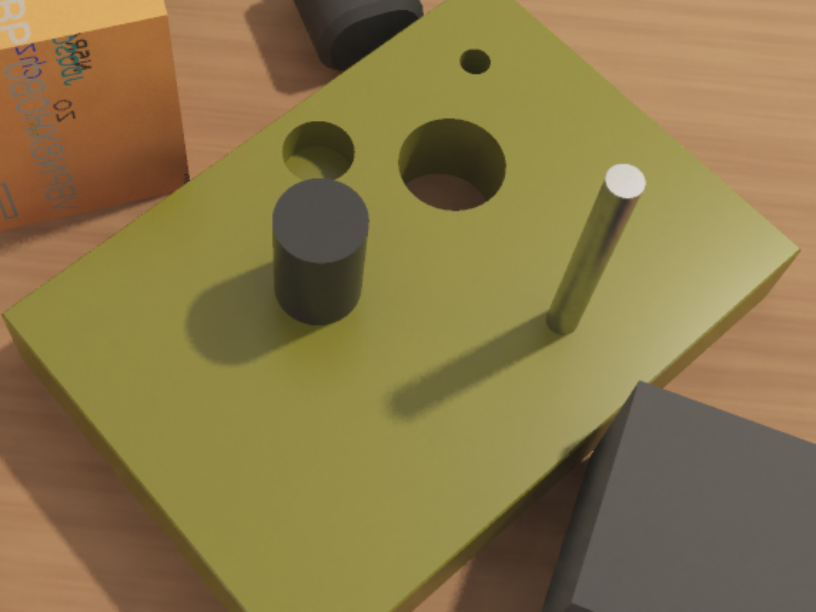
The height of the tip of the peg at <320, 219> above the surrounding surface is 3.2 cm.
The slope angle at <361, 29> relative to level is 90 degrees.
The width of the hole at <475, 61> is 0.8 cm.
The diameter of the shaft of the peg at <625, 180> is 0.8 cm.
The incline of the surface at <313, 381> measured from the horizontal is 0 degrees.
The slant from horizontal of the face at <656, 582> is 0 degrees.
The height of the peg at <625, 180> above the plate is 6.4 cm.
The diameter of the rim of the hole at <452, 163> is 2.7 cm.
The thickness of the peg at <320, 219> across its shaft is 2.1 cm.
